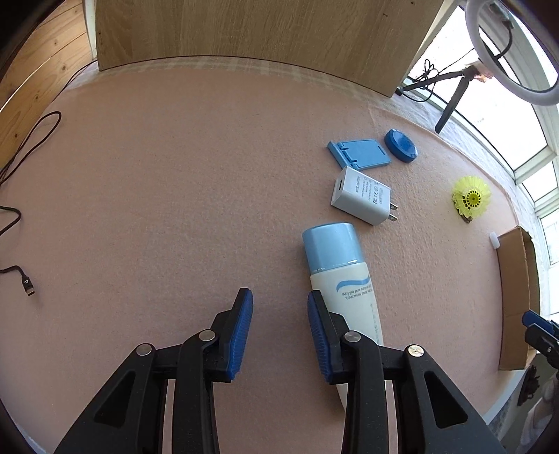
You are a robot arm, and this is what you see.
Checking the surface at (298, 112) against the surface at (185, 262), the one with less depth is the surface at (185, 262).
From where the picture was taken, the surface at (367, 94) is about 279 millimeters away.
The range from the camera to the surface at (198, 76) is 208 millimeters.
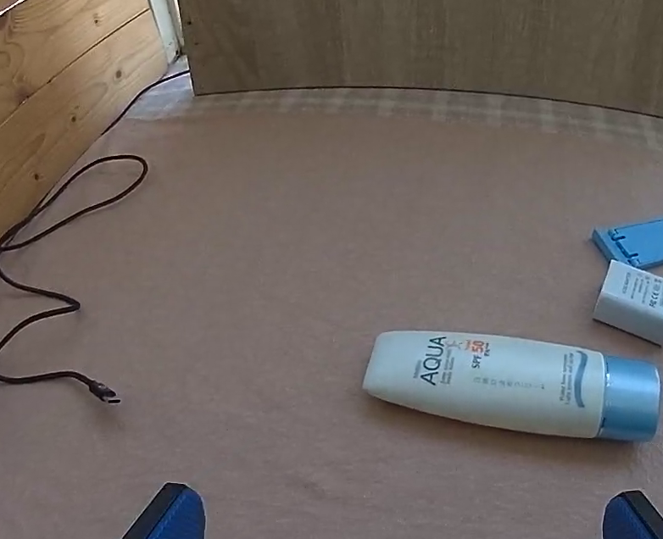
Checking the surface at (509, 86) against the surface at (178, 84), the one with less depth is the surface at (509, 86).
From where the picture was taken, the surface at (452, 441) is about 231 millimeters away.
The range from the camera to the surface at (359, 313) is 295 millimeters.
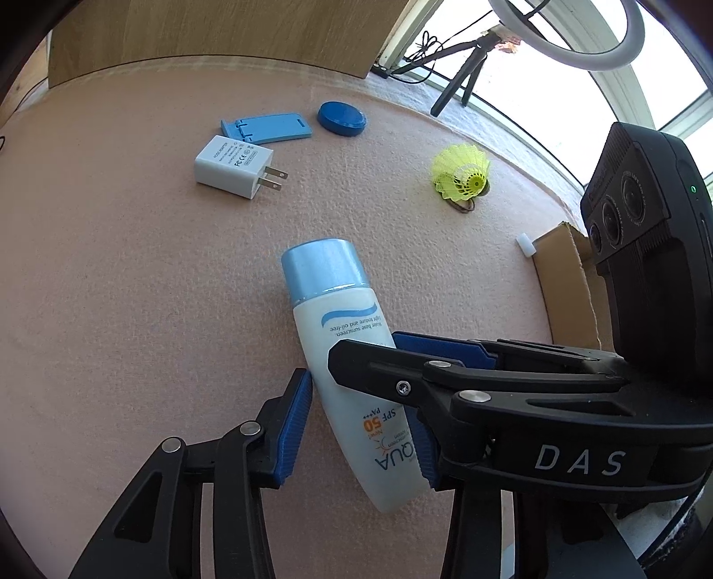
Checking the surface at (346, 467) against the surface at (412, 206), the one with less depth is the surface at (346, 467).
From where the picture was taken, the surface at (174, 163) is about 151 millimeters away.
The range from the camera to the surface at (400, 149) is 254 millimeters.
